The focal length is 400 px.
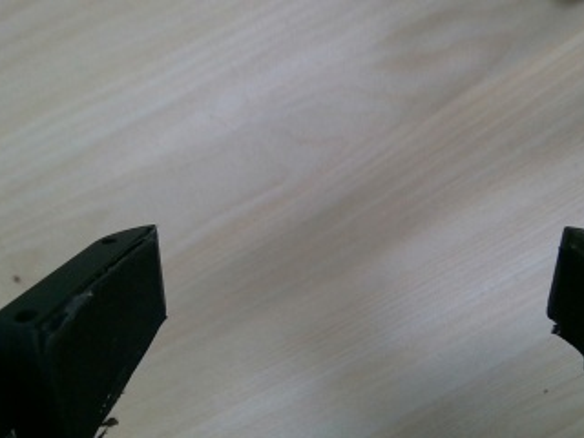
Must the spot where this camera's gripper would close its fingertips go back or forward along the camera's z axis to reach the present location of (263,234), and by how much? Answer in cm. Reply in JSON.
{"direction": "forward", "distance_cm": 7.8}

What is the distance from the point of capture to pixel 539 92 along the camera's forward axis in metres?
0.180

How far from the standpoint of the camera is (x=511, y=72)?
0.181 meters

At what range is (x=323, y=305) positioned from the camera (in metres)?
0.187

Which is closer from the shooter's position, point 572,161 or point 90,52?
point 572,161

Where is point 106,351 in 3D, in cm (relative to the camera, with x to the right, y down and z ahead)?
(-3.3, 2.4, 7.3)

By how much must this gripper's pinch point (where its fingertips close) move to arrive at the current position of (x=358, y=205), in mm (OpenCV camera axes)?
(14, -14, 74)

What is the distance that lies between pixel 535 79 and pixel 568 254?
0.135 meters

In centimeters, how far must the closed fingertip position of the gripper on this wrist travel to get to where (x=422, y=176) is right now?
8.9

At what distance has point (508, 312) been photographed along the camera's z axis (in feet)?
0.585

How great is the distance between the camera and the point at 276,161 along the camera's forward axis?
0.628 feet

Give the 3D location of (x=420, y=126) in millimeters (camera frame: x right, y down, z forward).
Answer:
(61, -44, 185)

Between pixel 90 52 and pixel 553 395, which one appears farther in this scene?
pixel 90 52

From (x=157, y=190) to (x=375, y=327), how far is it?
0.123 metres

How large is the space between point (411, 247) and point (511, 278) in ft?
0.161

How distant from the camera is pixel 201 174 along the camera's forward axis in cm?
19.5

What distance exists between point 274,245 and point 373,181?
2.20 inches

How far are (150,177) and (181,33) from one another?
73 mm

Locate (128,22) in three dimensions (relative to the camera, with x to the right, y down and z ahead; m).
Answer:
(-0.081, -0.097, 0.201)

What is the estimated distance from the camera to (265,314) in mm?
190

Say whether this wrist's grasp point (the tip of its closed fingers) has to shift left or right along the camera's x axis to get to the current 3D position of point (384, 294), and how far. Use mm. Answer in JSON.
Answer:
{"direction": "right", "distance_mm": 26}

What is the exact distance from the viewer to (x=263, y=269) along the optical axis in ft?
0.625

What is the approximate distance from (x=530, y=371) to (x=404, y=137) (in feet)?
0.408

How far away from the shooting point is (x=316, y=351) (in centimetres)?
18.7
